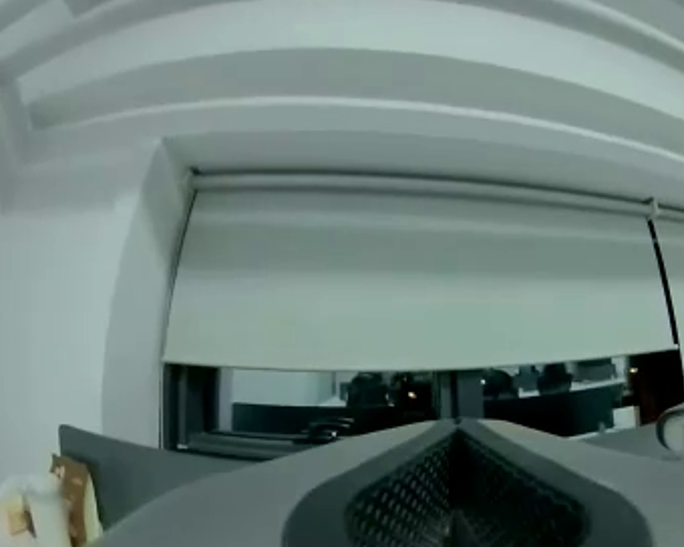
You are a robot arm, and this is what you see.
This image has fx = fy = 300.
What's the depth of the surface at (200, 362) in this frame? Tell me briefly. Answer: 34.9 in.
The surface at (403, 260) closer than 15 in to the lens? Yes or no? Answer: no
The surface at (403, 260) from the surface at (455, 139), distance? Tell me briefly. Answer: About 15.0 in, straight-line.
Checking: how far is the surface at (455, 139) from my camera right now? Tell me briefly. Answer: I'd say 30.1 in.
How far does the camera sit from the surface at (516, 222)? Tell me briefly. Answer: 34.2 in, roughly.
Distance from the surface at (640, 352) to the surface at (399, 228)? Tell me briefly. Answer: Approximately 36.6 in.
